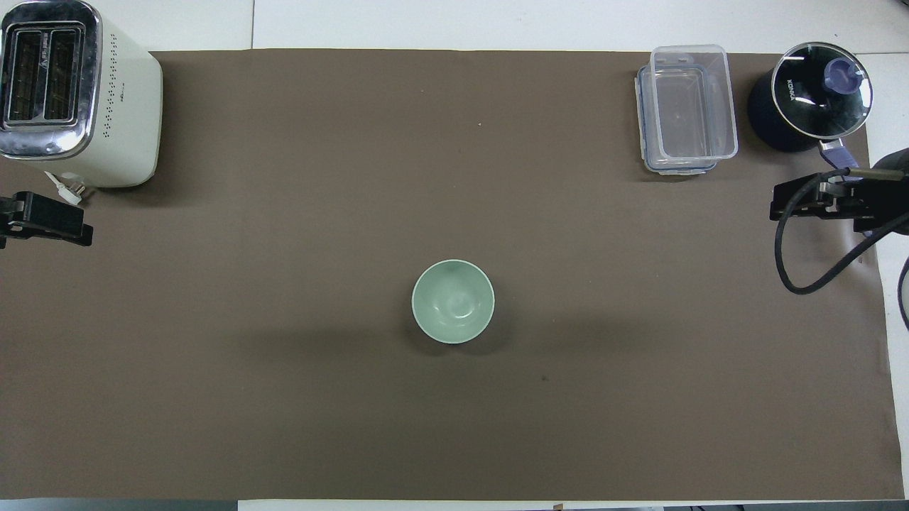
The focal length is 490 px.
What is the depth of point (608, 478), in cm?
81.6
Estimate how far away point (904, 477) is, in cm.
81.2
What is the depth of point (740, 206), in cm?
87.3
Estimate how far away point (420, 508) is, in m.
0.813
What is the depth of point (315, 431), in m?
0.822
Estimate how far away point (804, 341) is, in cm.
84.4
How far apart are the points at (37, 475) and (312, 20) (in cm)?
92.1
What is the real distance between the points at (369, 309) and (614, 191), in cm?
48.5
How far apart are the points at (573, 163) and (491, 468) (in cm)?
54.9
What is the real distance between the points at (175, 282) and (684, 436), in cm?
91.6
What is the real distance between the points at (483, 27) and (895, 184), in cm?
70.8
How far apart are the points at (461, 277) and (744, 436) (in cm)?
54.5
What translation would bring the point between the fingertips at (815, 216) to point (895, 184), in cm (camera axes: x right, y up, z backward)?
-4.3, 1.5, 14.4
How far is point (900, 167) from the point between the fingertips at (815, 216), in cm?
15.4
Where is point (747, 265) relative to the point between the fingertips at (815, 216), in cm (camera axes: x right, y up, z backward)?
11.4, -5.9, -31.4
